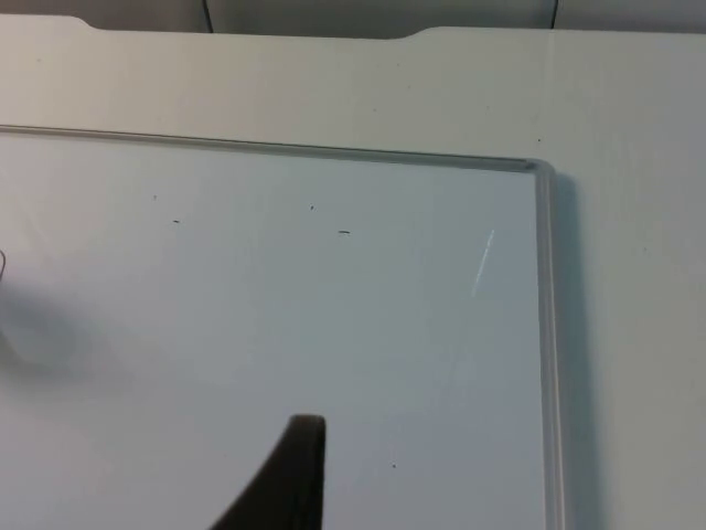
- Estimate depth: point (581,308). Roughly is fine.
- 48 cm.
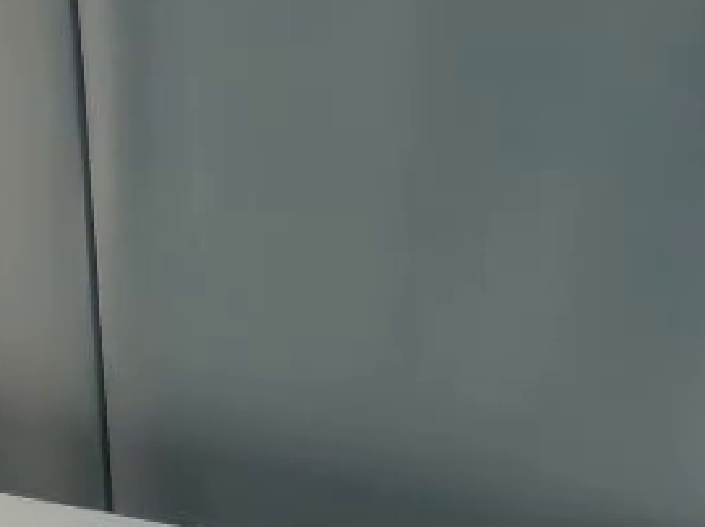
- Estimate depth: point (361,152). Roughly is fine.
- 79 cm.
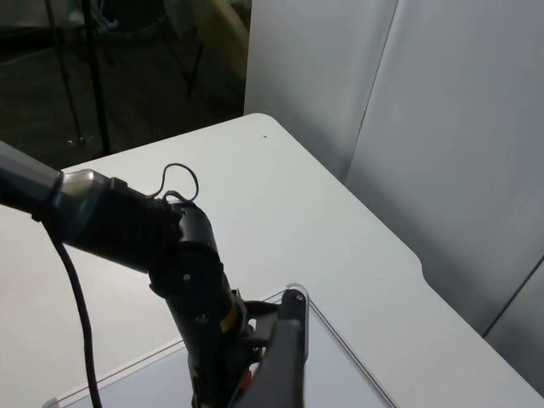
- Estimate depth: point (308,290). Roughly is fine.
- 82 cm.
